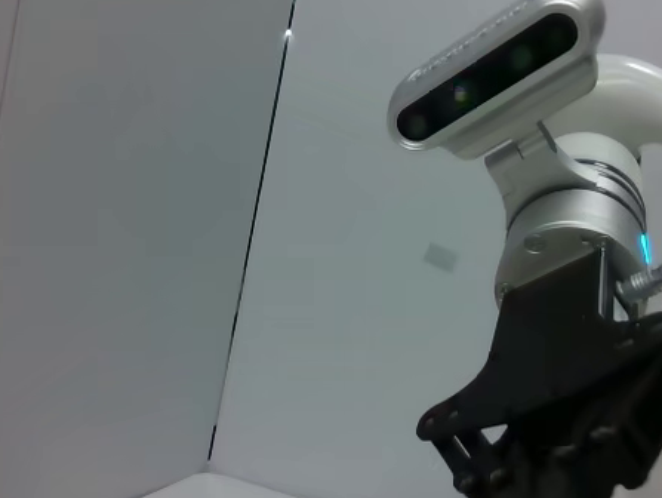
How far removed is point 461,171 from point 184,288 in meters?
0.293

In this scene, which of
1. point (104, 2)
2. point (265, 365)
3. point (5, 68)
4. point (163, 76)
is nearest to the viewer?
point (5, 68)

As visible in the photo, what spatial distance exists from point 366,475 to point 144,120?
1.365ft

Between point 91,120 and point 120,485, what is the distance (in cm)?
32.7

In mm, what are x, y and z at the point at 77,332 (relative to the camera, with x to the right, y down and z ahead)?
(-194, 64, 684)

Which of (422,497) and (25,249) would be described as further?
(422,497)

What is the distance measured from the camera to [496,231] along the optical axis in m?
0.878

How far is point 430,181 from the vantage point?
0.901 metres

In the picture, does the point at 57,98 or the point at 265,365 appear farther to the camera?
the point at 265,365

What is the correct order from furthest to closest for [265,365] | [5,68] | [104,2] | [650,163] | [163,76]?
[265,365], [650,163], [163,76], [104,2], [5,68]

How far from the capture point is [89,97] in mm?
648

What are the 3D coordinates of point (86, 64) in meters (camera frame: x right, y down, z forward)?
(-0.175, -0.132, 0.638)

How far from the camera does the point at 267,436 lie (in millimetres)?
936

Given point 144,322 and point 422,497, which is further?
point 422,497

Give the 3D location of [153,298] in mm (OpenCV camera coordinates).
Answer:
(-156, 44, 785)

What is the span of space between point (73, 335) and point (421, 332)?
1.173ft

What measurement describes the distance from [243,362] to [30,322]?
0.353 m

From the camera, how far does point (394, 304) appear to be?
905mm

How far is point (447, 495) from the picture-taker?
87.4cm

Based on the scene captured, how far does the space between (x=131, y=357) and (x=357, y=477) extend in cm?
27.5

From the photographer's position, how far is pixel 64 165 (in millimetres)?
633

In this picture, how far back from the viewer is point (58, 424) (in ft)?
2.231

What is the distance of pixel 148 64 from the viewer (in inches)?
28.12
